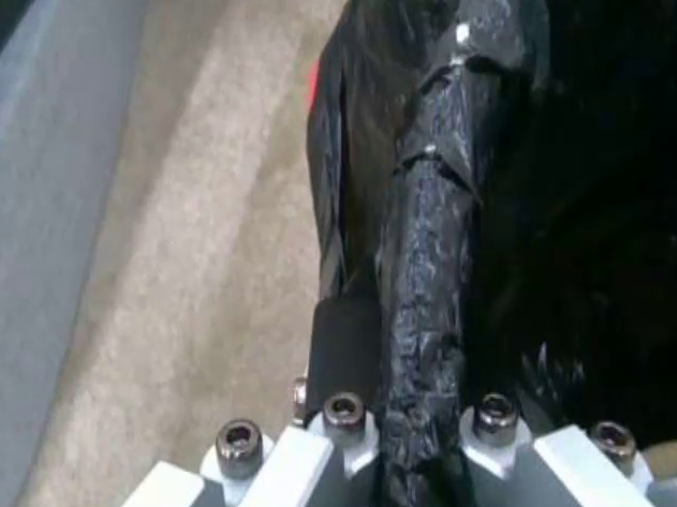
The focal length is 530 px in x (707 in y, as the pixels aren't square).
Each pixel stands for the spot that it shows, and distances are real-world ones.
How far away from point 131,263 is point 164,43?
26.4cm

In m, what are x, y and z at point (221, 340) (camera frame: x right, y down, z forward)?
(-0.115, 0.064, 0.517)

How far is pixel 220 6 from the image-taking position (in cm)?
73.8

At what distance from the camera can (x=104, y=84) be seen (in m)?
0.587

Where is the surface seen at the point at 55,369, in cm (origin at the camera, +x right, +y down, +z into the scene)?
(-27.2, 8.4, 50.2)

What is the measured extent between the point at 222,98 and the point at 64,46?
0.193 metres

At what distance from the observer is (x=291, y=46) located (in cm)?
69.4

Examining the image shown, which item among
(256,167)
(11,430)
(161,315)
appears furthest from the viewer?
(256,167)

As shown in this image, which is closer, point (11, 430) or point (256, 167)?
point (11, 430)

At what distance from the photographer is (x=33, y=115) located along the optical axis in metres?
0.464

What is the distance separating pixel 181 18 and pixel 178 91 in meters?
0.107

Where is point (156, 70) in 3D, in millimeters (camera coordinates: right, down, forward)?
(-238, -179, 691)

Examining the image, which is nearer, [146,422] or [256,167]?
[146,422]

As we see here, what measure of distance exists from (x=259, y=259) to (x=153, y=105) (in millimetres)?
234

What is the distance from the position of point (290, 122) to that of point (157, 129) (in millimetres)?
165

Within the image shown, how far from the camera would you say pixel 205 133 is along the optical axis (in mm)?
639

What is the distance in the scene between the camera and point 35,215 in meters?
0.470

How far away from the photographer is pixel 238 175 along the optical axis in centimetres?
60.7

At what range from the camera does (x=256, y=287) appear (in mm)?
540

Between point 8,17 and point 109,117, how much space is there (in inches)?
6.56

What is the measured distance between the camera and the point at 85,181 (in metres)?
0.550

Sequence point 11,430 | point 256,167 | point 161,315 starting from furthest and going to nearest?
point 256,167 > point 161,315 > point 11,430
